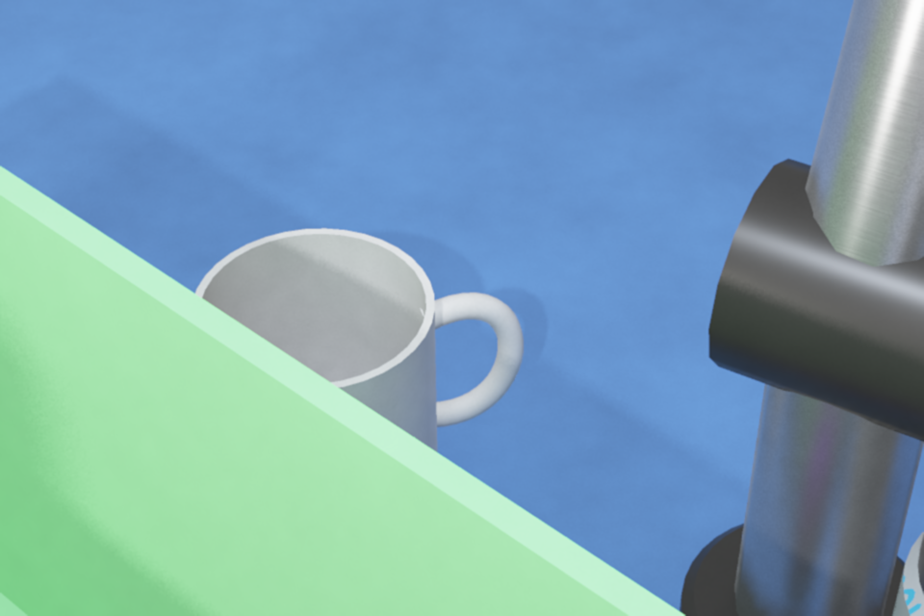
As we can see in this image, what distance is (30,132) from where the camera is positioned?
88.3 cm

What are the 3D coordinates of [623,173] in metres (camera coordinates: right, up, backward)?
(0.076, 0.064, -0.856)

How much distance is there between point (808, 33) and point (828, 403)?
46.1 cm

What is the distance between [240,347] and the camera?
0.444m

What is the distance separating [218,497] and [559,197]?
0.382 meters

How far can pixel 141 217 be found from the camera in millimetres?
833

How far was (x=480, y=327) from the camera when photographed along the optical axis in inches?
30.54

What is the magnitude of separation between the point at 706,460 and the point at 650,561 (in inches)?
2.30

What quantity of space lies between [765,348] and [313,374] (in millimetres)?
144

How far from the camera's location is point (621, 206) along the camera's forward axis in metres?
0.838

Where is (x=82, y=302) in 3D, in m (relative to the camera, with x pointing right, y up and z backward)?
(-0.102, 0.001, -0.489)

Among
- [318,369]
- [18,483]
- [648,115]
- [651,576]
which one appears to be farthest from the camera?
[648,115]

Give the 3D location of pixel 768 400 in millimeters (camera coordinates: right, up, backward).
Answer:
(93, -28, -549)

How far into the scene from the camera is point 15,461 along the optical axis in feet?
1.918

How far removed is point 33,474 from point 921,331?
28.1cm

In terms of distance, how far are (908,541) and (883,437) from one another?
0.551 feet

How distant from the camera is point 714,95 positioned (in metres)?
0.904

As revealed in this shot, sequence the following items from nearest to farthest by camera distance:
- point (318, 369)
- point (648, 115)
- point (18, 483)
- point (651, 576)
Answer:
point (18, 483) → point (651, 576) → point (318, 369) → point (648, 115)

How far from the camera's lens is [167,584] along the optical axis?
1.801 ft

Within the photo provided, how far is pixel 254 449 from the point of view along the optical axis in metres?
0.462

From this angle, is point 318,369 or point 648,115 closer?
point 318,369

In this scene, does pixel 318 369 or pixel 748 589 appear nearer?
pixel 748 589
